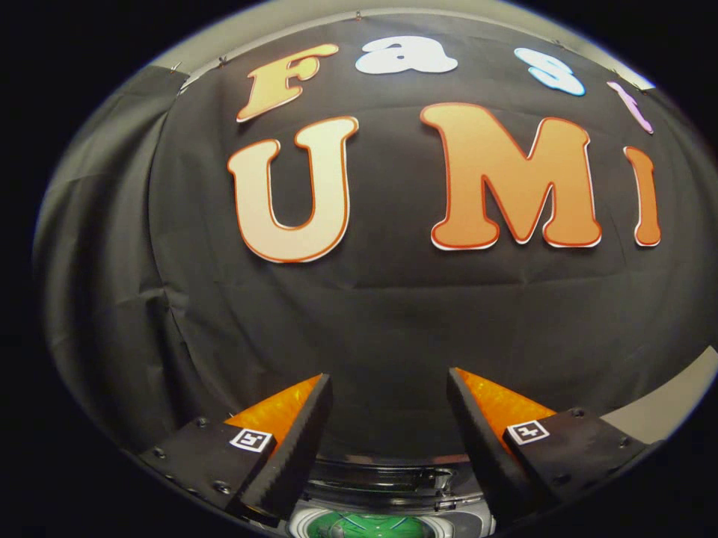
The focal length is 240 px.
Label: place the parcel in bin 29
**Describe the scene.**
A wide fisheye view shows a black cloth backdrop with colourful cut-out letters fixed to it. Two dark gripper fingers with orange parts and small square markers reach in from the bottom. Something green and rounded is partly visible at the bottom edge.

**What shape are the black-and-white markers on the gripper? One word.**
Square

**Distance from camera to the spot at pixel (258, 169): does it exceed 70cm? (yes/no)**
No

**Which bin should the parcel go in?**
Bin 29

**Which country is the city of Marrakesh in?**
Marrakesh is in Morocco.

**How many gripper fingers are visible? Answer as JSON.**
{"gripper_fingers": 2}

